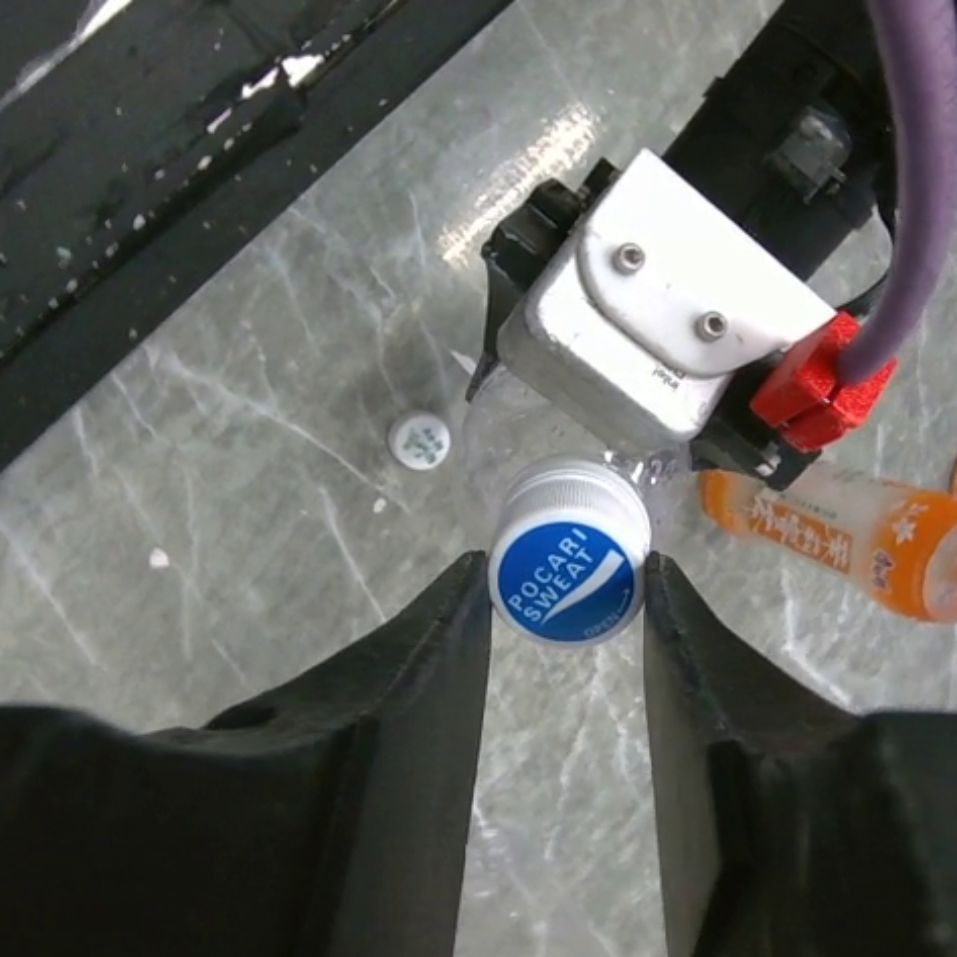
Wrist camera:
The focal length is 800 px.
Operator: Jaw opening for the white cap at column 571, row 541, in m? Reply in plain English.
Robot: The white cap at column 571, row 541: about 0.026 m.
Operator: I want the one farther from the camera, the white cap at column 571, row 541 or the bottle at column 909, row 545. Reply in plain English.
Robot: The bottle is further.
